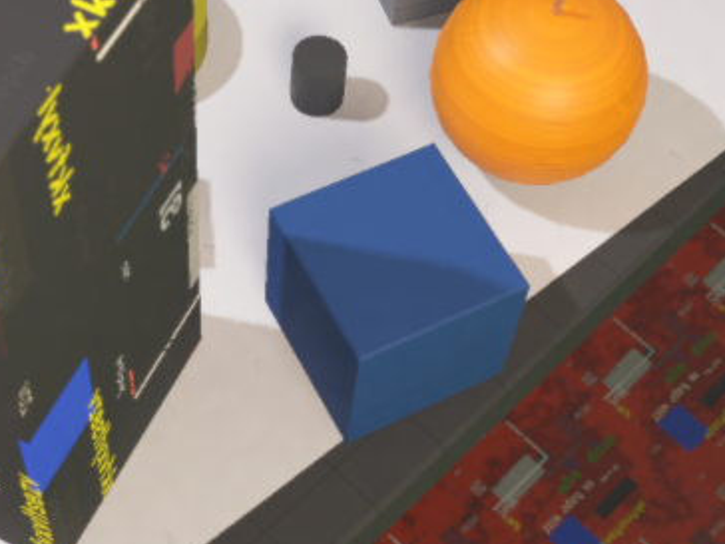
Query: Can you tell how much farther the camera is from the surface at column 371, row 52 than from the box at column 30, row 196 in mm? No need to be exact. Return JSON.
Result: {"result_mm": 249}
Query: Along the viewing direction, how far away is the block at column 391, row 289 in mm? No need to be exact. Return JSON.
Result: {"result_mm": 441}
Query: distance the block at column 391, row 289 and the box at column 30, row 196
Give it in mm. No need to be exact. Return JSON.
Result: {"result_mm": 154}
Query: How far into the scene is the surface at column 277, row 335, counting from the camera in mm? No need to be exact. Return JSON.
Result: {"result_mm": 495}
Query: What depth would a depth sensor at the camera report for the surface at column 395, row 343 in mm? No need to be exact. Return JSON.
Result: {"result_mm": 433}
Query: how far away is the surface at column 496, row 443 from the camera in this shot
Give it in mm. No need to be exact. Return JSON.
Result: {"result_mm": 1387}
Query: What distance is the surface at column 415, row 473 from the camera at in mm? No need to be exact. Return JSON.
Result: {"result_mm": 475}
